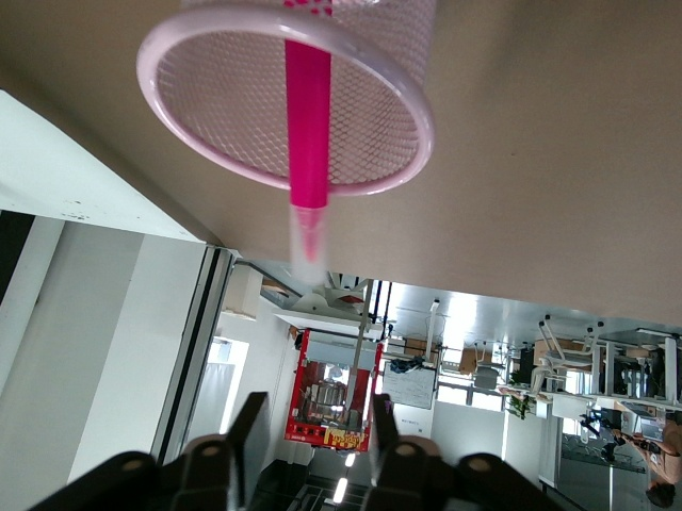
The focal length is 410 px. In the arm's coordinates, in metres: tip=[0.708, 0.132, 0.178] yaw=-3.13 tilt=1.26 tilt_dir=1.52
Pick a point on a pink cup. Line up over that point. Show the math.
Pink cup: pixel (362, 177)
Where the gripper would land: (389, 36)
Error right in the image ≈ 0.000 m
Error up in the image ≈ 0.020 m (measured in the arm's xy plane; from this camera angle, the point appears below the landing spot)
Image right, in the arm's axes = (cos(yaw), sin(yaw)) = (cos(-3.13), sin(-3.13)) = (-1.000, -0.012)
Image up, in the arm's axes = (-sin(yaw), cos(yaw)) = (0.012, -1.000)
Move = error right · image right + error up · image up = 0.000 · (-1.000, -0.012) + 0.020 · (0.012, -1.000) = (0.000, -0.020) m
Target = tip + move = (0.708, 0.132) + (0.000, -0.020) = (0.708, 0.112) m
Distance to move = √(0.000² + (-0.020)²) = 0.02000 m
Lined up before the move (within 0.02 m)? 0.02000 ≥ 0.02, so no
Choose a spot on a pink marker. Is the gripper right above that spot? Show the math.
Pink marker: pixel (307, 118)
Where the gripper would land: (389, 36)
Error right in the image ≈ -0.018 m
Error up in the image ≈ 0.058 m (measured in the arm's xy plane; from this camera angle, the point appears below the landing spot)
Image right, in the arm's axes = (cos(yaw), sin(yaw)) = (cos(-3.13), sin(-3.13)) = (-1.000, -0.012)
Image up, in the arm's axes = (-sin(yaw), cos(yaw)) = (0.012, -1.000)
Move = error right · image right + error up · image up = -0.018 · (-1.000, -0.012) + 0.058 · (0.012, -1.000) = (0.019, -0.058) m
Target = tip + move = (0.708, 0.132) + (0.019, -0.058) = (0.727, 0.074) m
Distance to move = √(0.019² + (-0.058)²) = 0.061 m
Lined up (within 0.02 m)? 0.061 ≥ 0.02, so no
